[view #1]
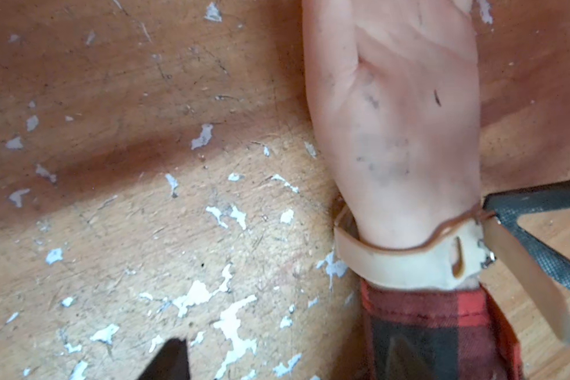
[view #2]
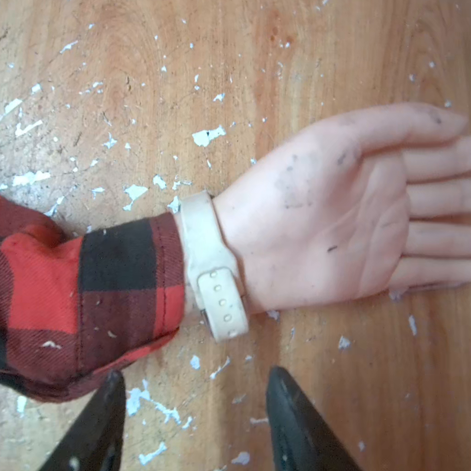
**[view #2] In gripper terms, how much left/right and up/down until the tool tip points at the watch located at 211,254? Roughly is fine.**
1 centimetre right, then 2 centimetres up.

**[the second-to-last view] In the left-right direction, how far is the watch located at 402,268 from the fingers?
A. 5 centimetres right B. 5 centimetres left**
A

